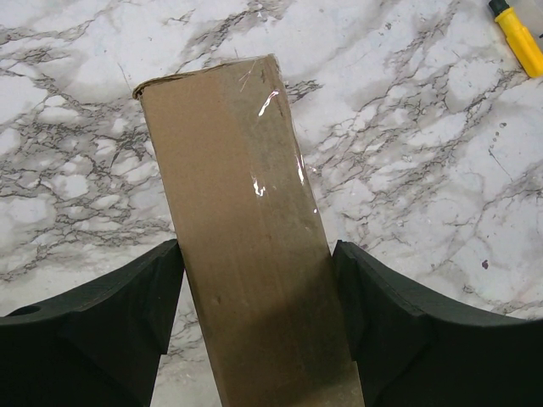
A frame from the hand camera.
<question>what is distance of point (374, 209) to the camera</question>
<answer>339 millimetres</answer>
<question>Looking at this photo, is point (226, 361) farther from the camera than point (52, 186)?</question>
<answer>No</answer>
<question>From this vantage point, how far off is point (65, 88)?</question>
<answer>307 millimetres</answer>
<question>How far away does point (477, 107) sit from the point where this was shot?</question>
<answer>362 millimetres</answer>
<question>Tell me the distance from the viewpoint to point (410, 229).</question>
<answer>343 millimetres</answer>
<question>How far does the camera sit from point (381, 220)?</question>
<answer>339 millimetres</answer>
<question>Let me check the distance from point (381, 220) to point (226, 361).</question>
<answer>248 millimetres</answer>
